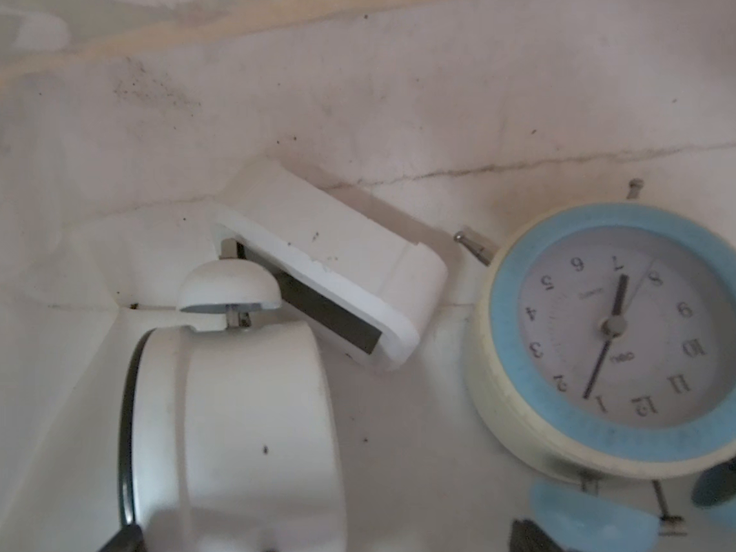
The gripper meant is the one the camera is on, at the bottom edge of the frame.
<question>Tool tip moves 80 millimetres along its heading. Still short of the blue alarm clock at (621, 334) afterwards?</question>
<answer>Nope</answer>
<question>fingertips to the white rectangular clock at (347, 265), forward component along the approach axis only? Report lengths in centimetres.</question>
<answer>7.2</answer>
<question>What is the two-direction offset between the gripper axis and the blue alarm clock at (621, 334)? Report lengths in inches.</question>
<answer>3.5 right, 0.8 up</answer>
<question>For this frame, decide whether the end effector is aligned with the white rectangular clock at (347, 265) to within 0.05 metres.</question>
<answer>Yep</answer>
